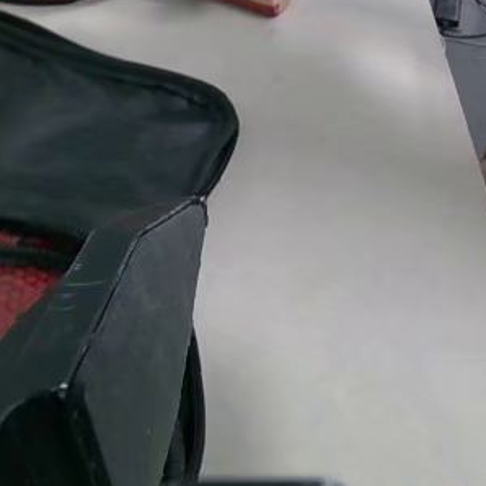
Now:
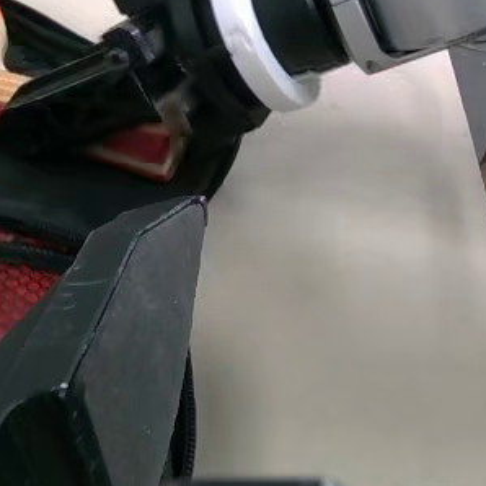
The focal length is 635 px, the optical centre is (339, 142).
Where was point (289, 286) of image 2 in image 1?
[293, 285]
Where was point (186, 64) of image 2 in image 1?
moved
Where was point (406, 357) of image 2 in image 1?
[413, 351]
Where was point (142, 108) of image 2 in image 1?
moved
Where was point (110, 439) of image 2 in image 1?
on the gripper
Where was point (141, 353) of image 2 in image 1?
on the gripper
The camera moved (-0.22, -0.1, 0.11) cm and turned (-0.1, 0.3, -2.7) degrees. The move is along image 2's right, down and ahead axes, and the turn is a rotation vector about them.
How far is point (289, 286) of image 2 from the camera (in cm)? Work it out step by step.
In image 1: (293, 285)
Lens distortion: small
Without the rotation = (293, 285) rotated by (0.1, -0.3, 2.7) degrees = (283, 281)
Disparity in x = 283 - 289 = -6 px, too small to triangulate
Depth ~ 21.8 cm
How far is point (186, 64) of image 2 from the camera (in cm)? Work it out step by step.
In image 1: it moved, so can't triangulate
Depth ~ 20.1 cm
